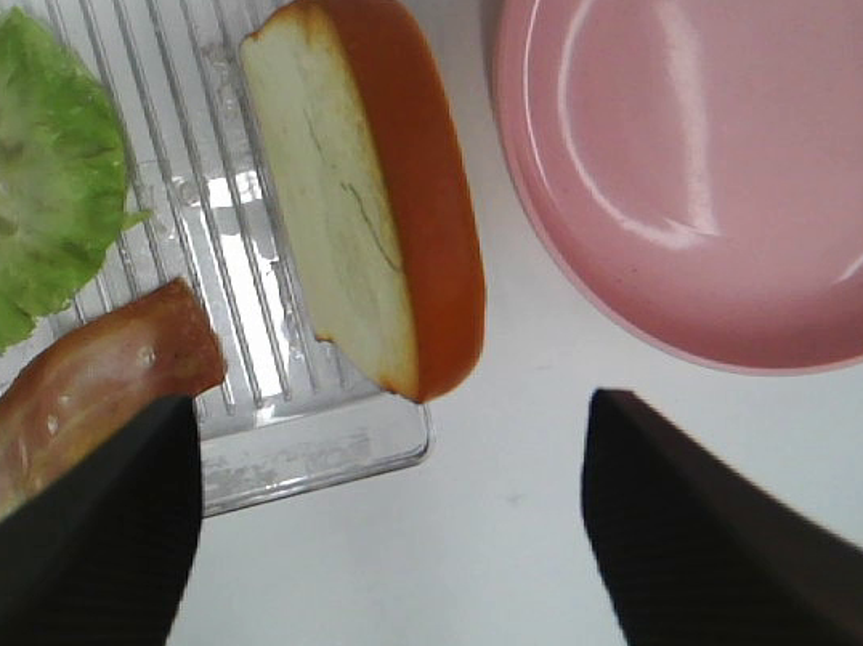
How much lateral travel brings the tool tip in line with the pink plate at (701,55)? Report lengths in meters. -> 0.118 meters to the right
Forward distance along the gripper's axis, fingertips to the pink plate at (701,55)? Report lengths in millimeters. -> around 197 millimeters
